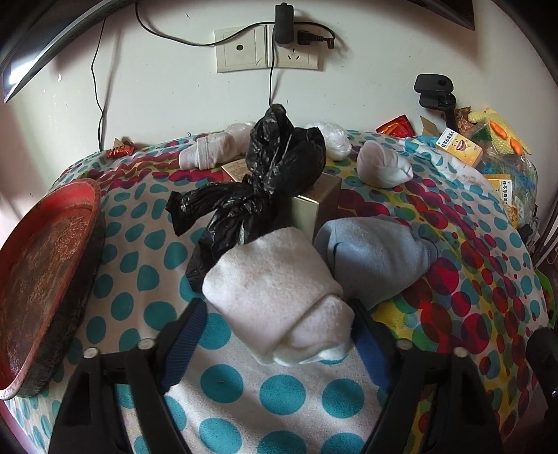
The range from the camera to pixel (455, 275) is 5.3 inches.
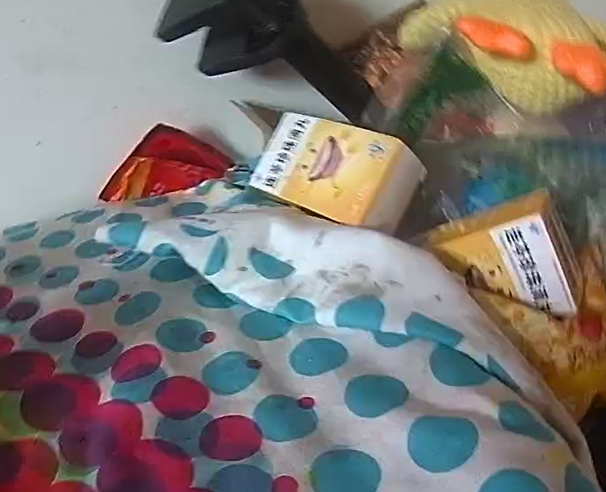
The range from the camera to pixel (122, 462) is 7.0 inches.
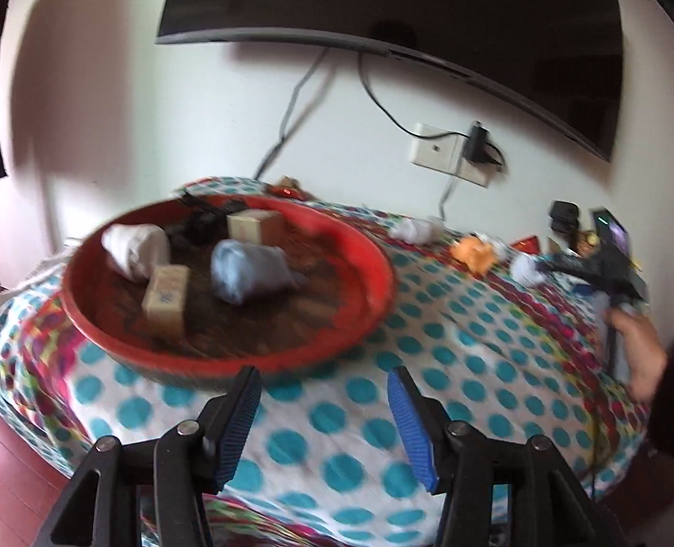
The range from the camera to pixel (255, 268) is 9.5 inches.
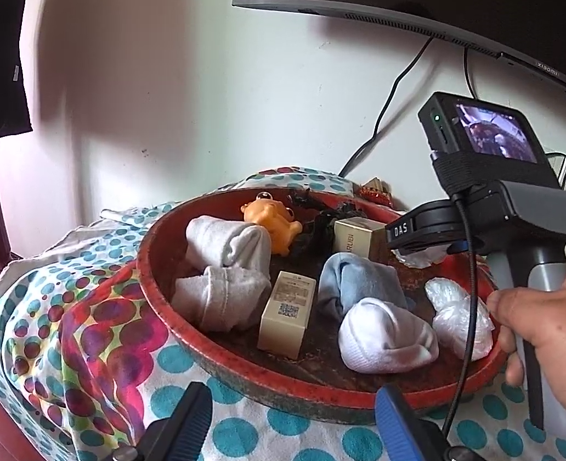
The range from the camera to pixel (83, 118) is 30.2 inches.
